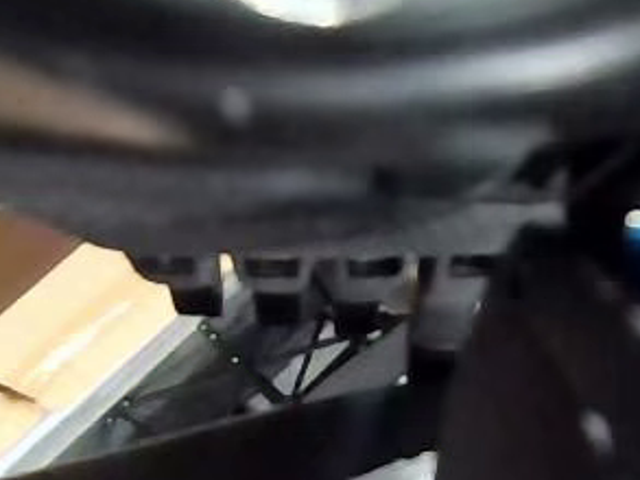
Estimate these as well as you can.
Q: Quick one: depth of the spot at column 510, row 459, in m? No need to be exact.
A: In this image, the depth of the spot at column 510, row 459 is roughly 0.06 m.
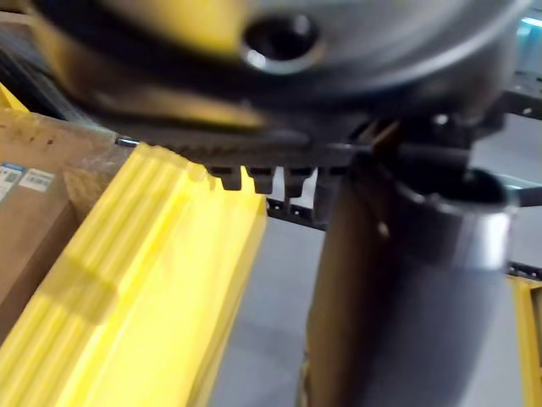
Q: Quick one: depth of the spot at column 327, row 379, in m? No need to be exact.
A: In this image, the depth of the spot at column 327, row 379 is roughly 0.07 m.
